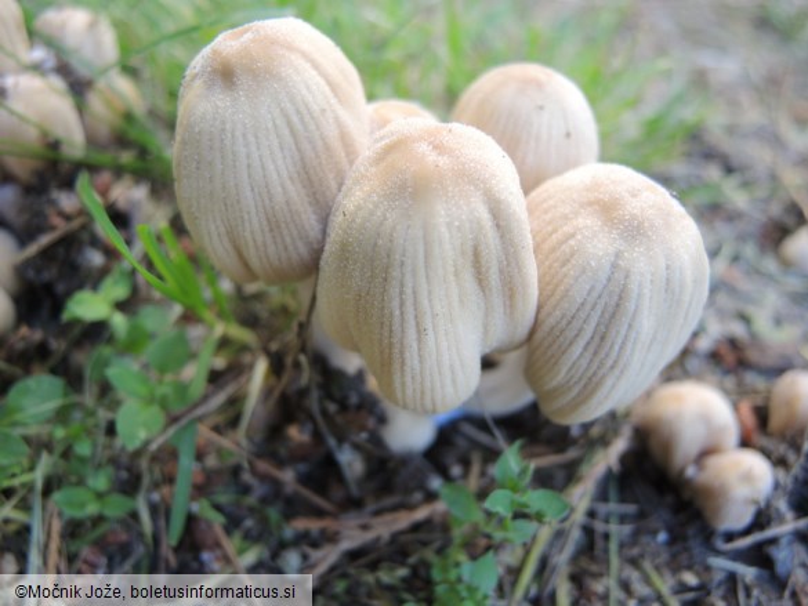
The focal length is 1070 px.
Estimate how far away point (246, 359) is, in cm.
14.2
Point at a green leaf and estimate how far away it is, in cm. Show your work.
Pixel: (183, 481)
Endpoints: (173, 545), (189, 423)
Apparent span = √((189 − 173)² + (545 − 423)²) = 123 px
Actual span ≈ 1.4 cm
Depth = focal length × actual span / apparent span = 1070 × 1.4 / 123 = 12.2 cm
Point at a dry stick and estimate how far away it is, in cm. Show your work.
Pixel: (362, 532)
Endpoints: (311, 551), (445, 505)
Apparent span = √((445 − 311)² + (551 − 505)²) = 142 px
Actual span ≈ 1.7 cm
Depth = focal length × actual span / apparent span = 1070 × 1.7 / 142 = 12.8 cm
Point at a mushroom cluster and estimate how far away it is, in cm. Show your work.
Pixel: (439, 229)
Endpoints: (178, 109), (684, 341)
Apparent span = √((684 − 178)² + (341 − 109)²) = 557 px
Actual span ≈ 5.8 cm
Depth = focal length × actual span / apparent span = 1070 × 5.8 / 557 = 11.1 cm
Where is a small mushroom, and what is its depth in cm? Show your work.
Pixel: (430, 262)
Endpoints: (419, 412), (438, 124)
Apparent span = √((438 − 419)² + (412 − 124)²) = 289 px
Actual span ≈ 2.9 cm
Depth = focal length × actual span / apparent span = 1070 × 2.9 / 289 = 10.7 cm
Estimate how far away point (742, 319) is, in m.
0.160
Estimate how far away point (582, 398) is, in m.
0.116
